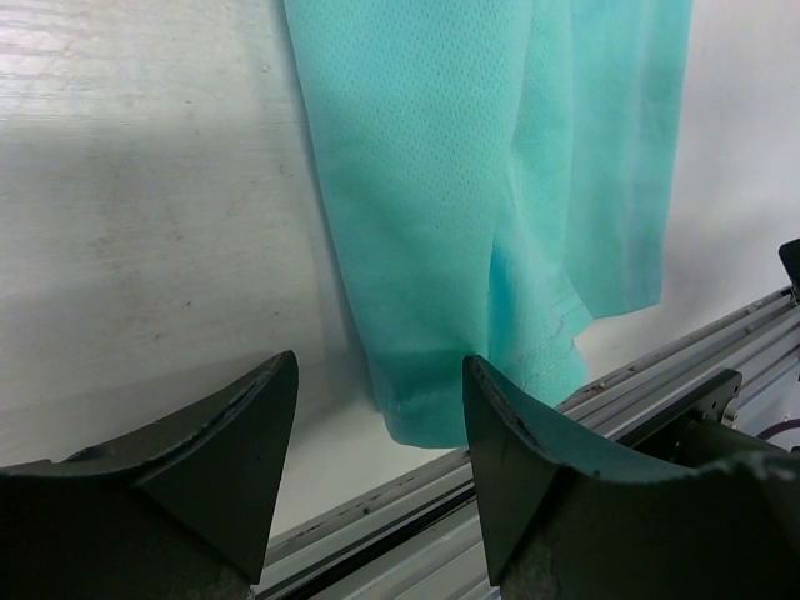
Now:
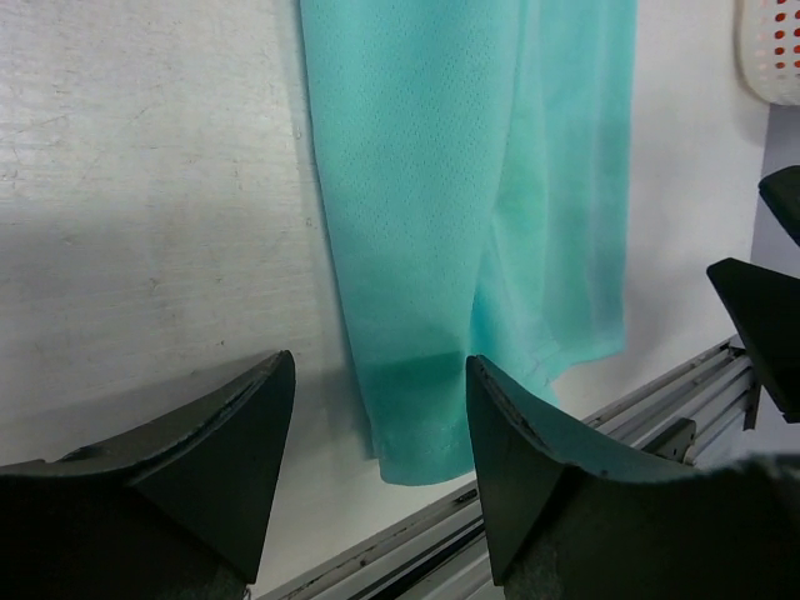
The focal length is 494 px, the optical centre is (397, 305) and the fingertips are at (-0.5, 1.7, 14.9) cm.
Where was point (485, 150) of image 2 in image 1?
[502, 77]
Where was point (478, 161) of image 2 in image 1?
[493, 91]
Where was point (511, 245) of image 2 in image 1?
[528, 189]
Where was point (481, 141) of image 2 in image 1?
[498, 66]
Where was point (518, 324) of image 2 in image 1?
[537, 279]
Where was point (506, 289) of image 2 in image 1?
[523, 239]
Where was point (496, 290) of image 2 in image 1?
[513, 242]
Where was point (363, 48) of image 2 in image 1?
out of view
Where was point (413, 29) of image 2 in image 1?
out of view
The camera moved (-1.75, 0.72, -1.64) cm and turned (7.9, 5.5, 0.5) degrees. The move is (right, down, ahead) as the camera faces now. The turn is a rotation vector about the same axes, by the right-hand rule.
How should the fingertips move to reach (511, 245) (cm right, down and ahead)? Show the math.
In image 1: (528, 189)
Lens distortion: small
Without the rotation = (528, 189) rotated by (-7.9, -5.5, -0.5) degrees = (475, 260)
Shift in x = 475 - 511 = -36 px
Pixels from centre = 475 - 397 = 78 px
Depth = (focal length · move right - pixels from centre · move ahead) / shift = (494 · (-1.75) - 78 · (-1.64)) / (-36) = (-864.5 - (-127.92)) / (-36) = -736.58 / (-36) = 20.5 cm
Right of the camera = (x - centre x) · depth / focal length = (511 - 397) · 20.5 / 494 = 4.7 cm
Down from the camera = (y - centre y) · depth / focal length = (245 - 305) · 20.5 / 494 = -2.5 cm
From the fingertips = (right, down, depth) - fingertips = (4.7, -2.5, 20.5) - (-0.5, 1.7, 14.9) = (5.2, -4.2, 5.6) cm
Is that point where the fingertips would close? no
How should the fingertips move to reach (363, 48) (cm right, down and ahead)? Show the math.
In image 1: out of view, so can't triangulate
Estimated depth ≈ 14.2 cm
Right of the camera = (x - centre x) · depth / focal length = (363 - 397) · 14.2 / 494 = -1.0 cm
Down from the camera = (y - centre y) · depth / focal length = (48 - 305) · 14.2 / 494 = -7.4 cm
From the fingertips = (right, down, depth) - fingertips = (-1.0, -7.4, 14.2) - (-0.5, 1.7, 14.9) = (-0.5, -9.1, -0.7) cm
Is that point where the fingertips would close? no
